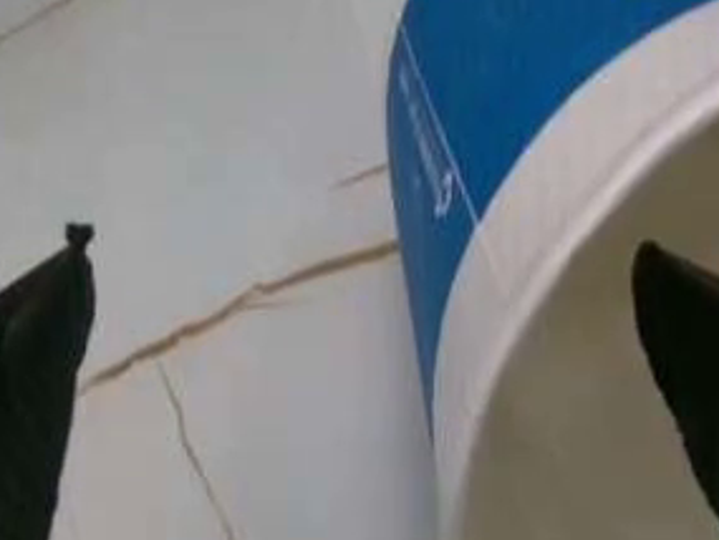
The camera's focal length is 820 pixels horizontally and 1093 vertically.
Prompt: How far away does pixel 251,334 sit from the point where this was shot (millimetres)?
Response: 231 mm from the camera.

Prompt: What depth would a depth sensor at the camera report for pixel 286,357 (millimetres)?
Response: 220 mm.

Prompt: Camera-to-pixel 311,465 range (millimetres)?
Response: The depth is 195 mm.

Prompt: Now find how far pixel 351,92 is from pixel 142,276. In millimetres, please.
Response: 86 mm

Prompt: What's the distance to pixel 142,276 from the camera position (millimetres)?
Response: I'd estimate 269 mm.

